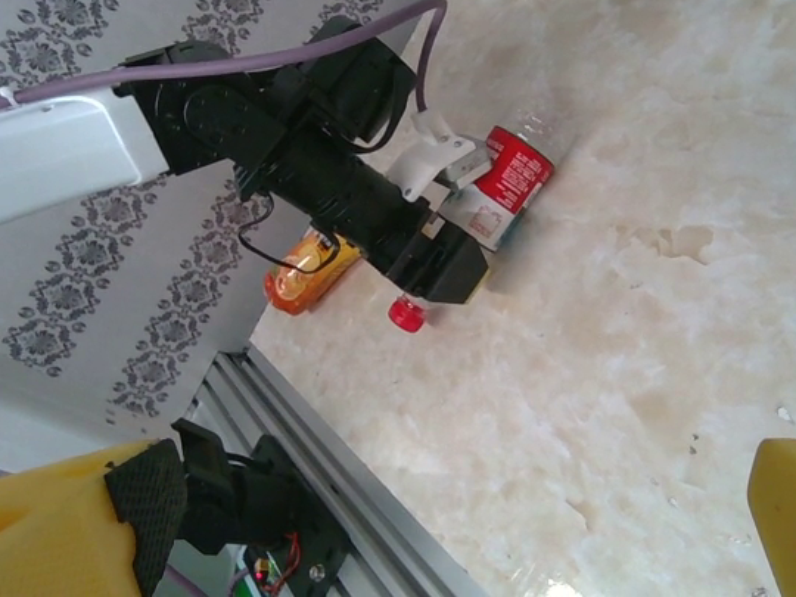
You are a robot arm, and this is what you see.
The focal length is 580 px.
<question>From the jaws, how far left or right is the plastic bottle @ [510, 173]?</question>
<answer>Close to 4 centimeters right.</answer>
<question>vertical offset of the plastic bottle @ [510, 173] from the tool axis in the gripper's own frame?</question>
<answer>Go 8 centimeters down.</answer>
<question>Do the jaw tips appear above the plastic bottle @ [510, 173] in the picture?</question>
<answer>No.</answer>
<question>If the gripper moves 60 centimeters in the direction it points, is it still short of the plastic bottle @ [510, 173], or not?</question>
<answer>No</answer>
